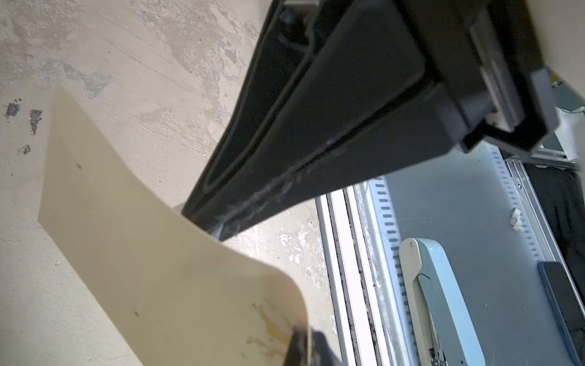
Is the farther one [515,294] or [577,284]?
[577,284]

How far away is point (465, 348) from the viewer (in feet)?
1.152

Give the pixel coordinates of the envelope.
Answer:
[163, 307]

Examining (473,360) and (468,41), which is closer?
(468,41)

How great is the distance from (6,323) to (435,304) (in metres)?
0.395

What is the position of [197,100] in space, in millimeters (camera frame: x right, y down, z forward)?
(-110, -90, 375)

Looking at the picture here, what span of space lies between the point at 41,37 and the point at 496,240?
66.6 centimetres

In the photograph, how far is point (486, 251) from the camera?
1.690ft

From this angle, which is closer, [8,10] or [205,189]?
[205,189]

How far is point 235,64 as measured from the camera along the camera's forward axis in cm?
41.8

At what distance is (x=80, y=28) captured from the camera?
341 millimetres

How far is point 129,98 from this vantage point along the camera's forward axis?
13.37 inches

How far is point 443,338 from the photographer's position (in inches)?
14.50

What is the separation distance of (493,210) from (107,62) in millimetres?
617

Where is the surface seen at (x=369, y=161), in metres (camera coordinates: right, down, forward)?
(0.023, -0.006, 0.094)

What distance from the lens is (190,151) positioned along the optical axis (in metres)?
0.352

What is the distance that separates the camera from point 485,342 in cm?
44.7
